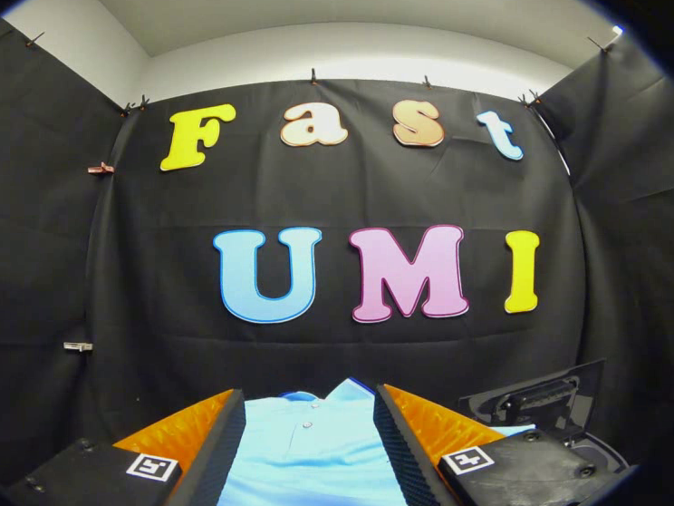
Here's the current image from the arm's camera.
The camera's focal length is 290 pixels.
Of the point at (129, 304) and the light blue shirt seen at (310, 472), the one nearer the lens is the light blue shirt seen at (310, 472).
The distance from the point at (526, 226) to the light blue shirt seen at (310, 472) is 106.7 centimetres.
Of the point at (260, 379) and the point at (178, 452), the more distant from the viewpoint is the point at (260, 379).
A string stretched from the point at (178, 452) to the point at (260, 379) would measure 79.7 centimetres.
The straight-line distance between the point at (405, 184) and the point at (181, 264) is 79.1 centimetres.
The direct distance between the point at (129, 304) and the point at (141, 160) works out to 66.7 centimetres.
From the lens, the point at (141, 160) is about 93.8 centimetres away.
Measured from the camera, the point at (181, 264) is 84.7 centimetres away.
